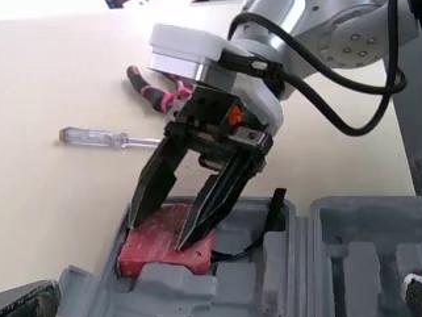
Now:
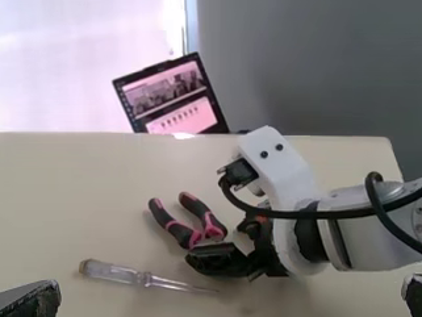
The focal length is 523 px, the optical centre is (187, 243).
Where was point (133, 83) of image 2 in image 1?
out of view
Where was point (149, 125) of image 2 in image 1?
[126, 4]
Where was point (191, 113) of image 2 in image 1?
out of view
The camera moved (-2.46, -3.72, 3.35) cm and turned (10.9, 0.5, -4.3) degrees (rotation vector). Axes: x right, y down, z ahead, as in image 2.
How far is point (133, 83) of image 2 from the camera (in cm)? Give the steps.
In image 1: out of view, so can't triangulate
Depth by eye ≈ 101.6 cm
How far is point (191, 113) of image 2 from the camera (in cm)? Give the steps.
In image 1: out of view, so can't triangulate
Depth by eye ≈ 109.7 cm
